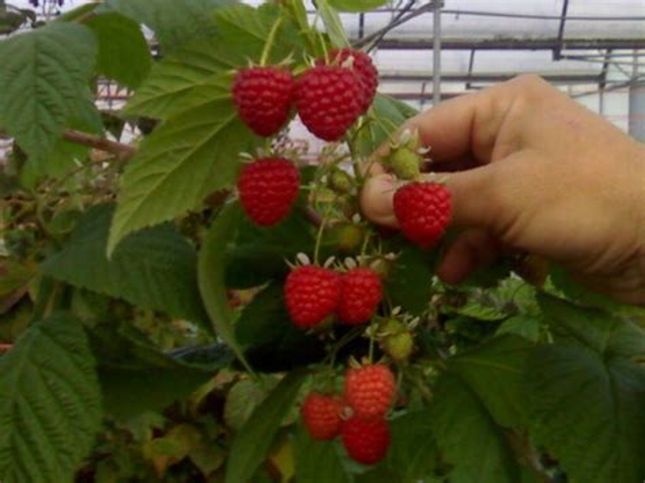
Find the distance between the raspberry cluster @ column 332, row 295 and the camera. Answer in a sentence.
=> Judging by eye, the raspberry cluster @ column 332, row 295 is 64.1 centimeters from the camera.
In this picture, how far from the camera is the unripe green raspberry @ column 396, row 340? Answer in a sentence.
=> Relative to the camera, the unripe green raspberry @ column 396, row 340 sits at a depth of 66.7 centimeters.
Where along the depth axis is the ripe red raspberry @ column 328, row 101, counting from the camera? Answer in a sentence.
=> The ripe red raspberry @ column 328, row 101 appears at a camera distance of 59.1 centimeters.
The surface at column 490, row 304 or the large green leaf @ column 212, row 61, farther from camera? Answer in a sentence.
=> From the camera's viewpoint, the farther of the surface at column 490, row 304 and the large green leaf @ column 212, row 61 is the surface at column 490, row 304.
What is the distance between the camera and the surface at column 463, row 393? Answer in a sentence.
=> In this image, the depth of the surface at column 463, row 393 is roughly 71.8 centimeters.
